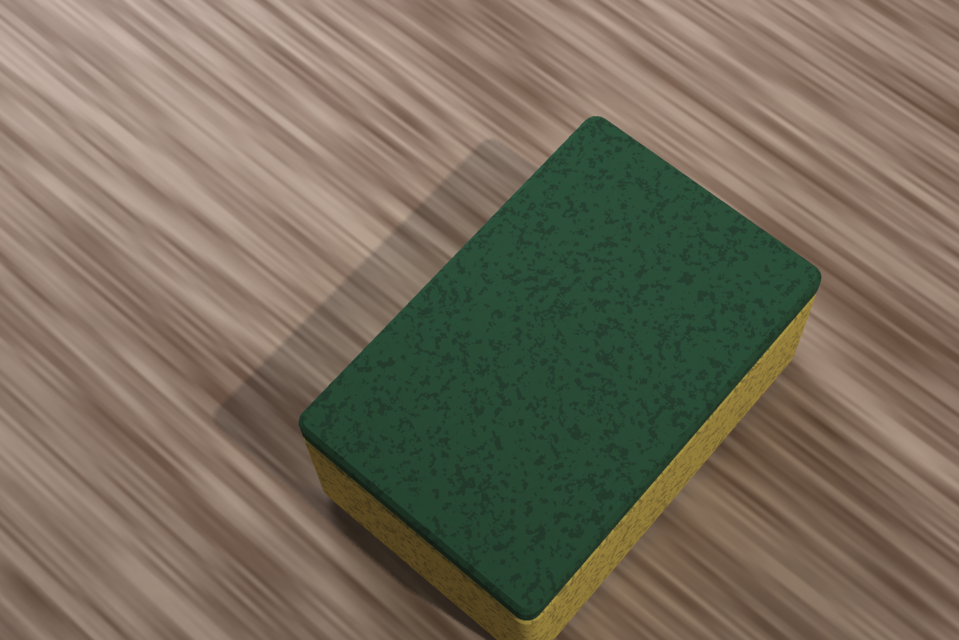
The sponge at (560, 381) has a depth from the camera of 31.1 cm.
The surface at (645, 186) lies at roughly 32.8 cm from the camera.
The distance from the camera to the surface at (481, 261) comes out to 32.2 cm.
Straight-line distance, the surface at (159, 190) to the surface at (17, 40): 5.9 cm.
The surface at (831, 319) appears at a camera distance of 35.9 cm.
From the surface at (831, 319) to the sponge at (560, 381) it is 8.1 cm.
